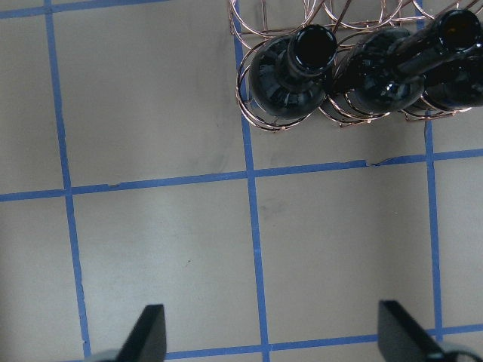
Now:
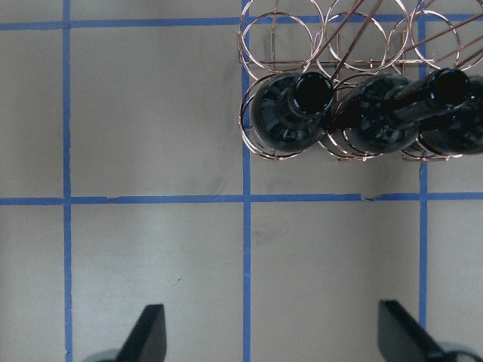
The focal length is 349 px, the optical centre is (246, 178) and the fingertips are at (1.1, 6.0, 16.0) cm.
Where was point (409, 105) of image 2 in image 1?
[412, 57]
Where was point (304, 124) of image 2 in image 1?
[305, 86]
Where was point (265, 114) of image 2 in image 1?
[264, 81]
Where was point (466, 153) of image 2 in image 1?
[473, 106]
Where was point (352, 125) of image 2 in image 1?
[354, 86]
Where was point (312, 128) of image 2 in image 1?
[313, 91]
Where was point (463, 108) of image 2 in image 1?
[470, 57]
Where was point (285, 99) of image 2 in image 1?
[284, 61]
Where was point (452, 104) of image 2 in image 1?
[462, 47]
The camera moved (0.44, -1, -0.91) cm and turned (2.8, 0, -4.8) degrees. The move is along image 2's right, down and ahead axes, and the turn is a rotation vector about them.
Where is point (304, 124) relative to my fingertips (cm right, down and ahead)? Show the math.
Match in image 1: (305, 86)
Lens distortion: small
Corrected for the turn = (305, 86) rotated by (-2.8, 0, 4.8) degrees = (311, 109)
Parallax in y = 109 − 124 = -15 px
Pixels from centre = 109 − 178 = -69 px
Depth = (focal length × move down − pixels from centre × move ahead) / parallax = (349 × (-1) − (-69) × (-0.91)) / (-15) = (-349 − 62.79) / (-15) = -411.79 / (-15) = 27.5 cm
Right of the camera = (x − centre x) × depth / focal length = (304 − 246) × 27.5 / 349 = 4.6 cm
Down from the camera = (y − centre y) × depth / focal length = (124 − 178) × 27.5 / 349 = -4.3 cm
From the fingertips = (right, down, depth) − fingertips = (4.6, -4.3, 27.5) − (1.1, 6.0, 16.0) = (3.5, -10.3, 11.5) cm
Would closing now pinch that exact spot? no
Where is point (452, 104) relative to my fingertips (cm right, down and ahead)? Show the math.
Match in image 1: (462, 47)
Lens distortion: small
Corrected for the turn = (462, 47) rotated by (-2.8, 0, 4.8) degrees = (468, 84)
Parallax in y = 84 − 104 = -20 px
Pixels from centre = 84 − 178 = -94 px
Depth = (focal length × move down − pixels from centre × move ahead) / parallax = (349 × (-1) − (-94) × (-0.91)) / (-20) = (-349 − 85.54) / (-20) = -434.54 / (-20) = 21.7 cm
Right of the camera = (x − centre x) × depth / focal length = (452 − 246) × 21.7 / 349 = 12.8 cm
Down from the camera = (y − centre y) × depth / focal length = (104 − 178) × 21.7 / 349 = -4.6 cm
From the fingertips = (right, down, depth) − fingertips = (12.8, -4.6, 21.7) − (1.1, 6.0, 16.0) = (11.7, -10.6, 5.7) cm
Would closing now pinch that exact spot? no
